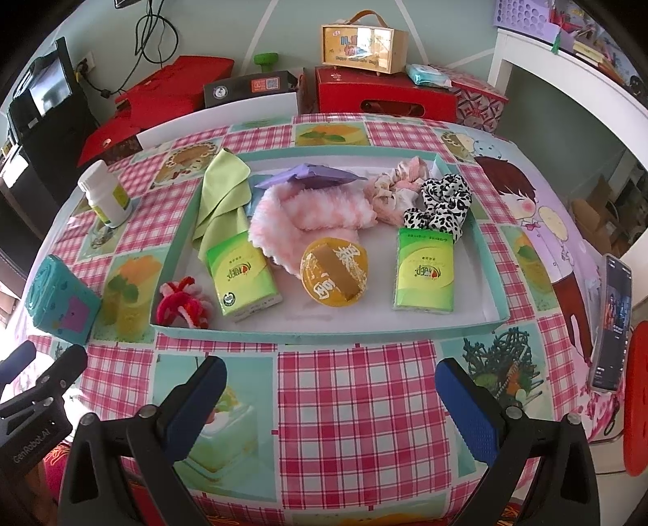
Estimate depth: the leopard scrunchie @ <442, 206>.
about 22.0 cm
Is the teal tray @ <324, 335> or the green cloth @ <222, 198> the nearer one?
the teal tray
Please compute the straight-line distance between the pink scrunchie @ <395, 188> and pixel <427, 459>.
about 25.0 cm
the depth at pixel <201, 350>?
about 18.1 cm
Tell me the distance between the camera and the pink scrunchie @ <395, 188>.
about 24.8 cm
is the fluffy pink headband @ <312, 214> closer than 50 cm to the camera
True or false?
true
